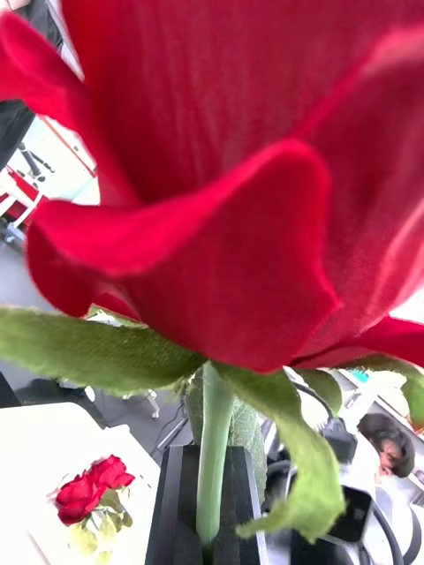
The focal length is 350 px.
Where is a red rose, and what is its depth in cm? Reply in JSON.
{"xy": [74, 500], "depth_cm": 57.7}
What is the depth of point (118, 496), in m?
0.685
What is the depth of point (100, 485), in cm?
63.9
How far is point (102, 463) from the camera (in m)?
0.696
